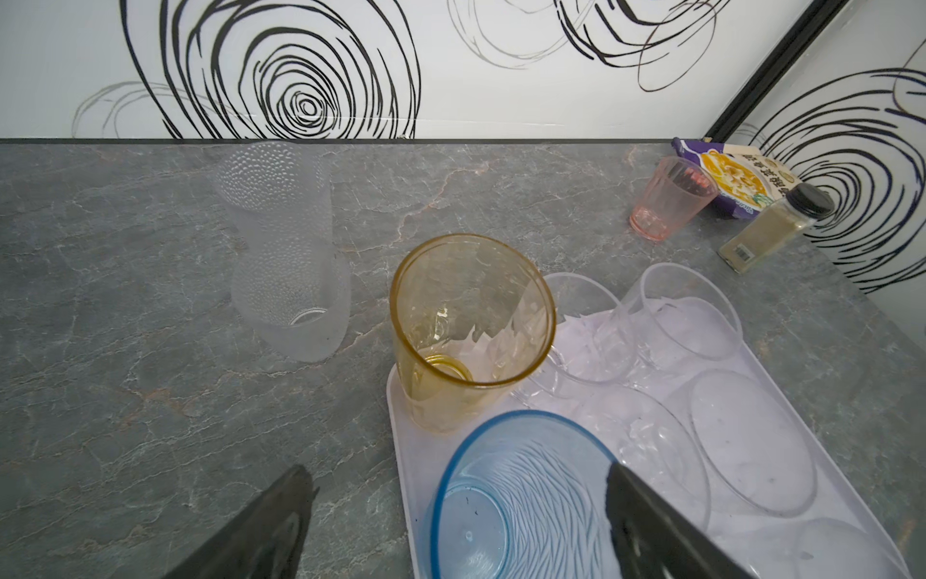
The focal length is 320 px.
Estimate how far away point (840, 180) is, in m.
0.517
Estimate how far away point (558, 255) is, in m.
0.391
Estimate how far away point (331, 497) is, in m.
0.226
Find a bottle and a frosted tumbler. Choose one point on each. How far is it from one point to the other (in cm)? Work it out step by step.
Bottle: at (805, 203), depth ≈ 36.1 cm
Frosted tumbler: at (680, 191), depth ≈ 37.4 cm
Offset across the image ≈ 13.1 cm
Depth offset = 37.4 - 36.1 = 1.3 cm
Straight-line distance = √(offset across the image² + depth offset²) = √(13.1² + 1.3²) = 13.2 cm
